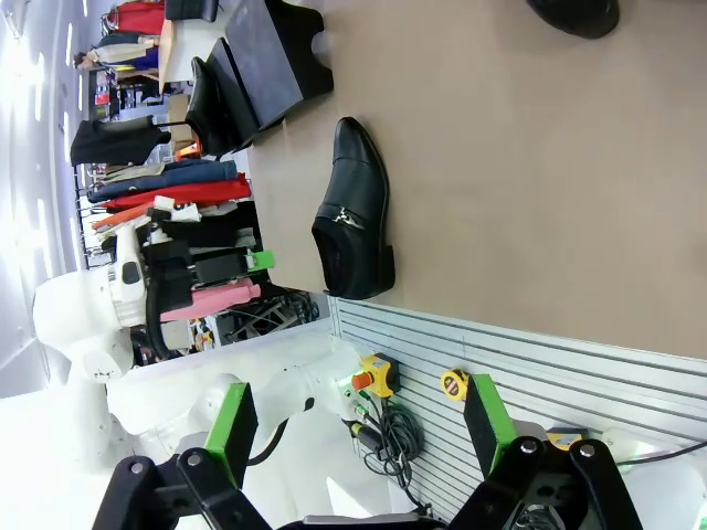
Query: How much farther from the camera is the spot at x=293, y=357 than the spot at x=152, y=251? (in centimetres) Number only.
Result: 164.1
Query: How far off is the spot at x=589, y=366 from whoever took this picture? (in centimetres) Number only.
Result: 48.4
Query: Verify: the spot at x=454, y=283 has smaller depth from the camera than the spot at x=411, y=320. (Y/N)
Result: Y
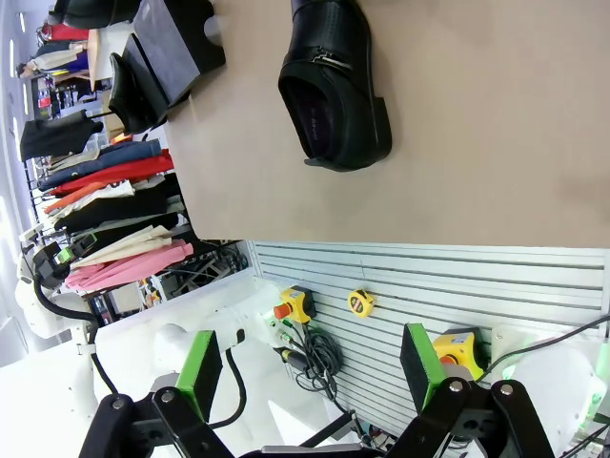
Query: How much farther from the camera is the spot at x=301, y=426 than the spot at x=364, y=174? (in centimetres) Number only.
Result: 60.0
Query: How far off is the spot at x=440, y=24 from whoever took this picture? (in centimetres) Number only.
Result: 28.3
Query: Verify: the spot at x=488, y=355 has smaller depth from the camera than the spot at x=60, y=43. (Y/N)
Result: Y
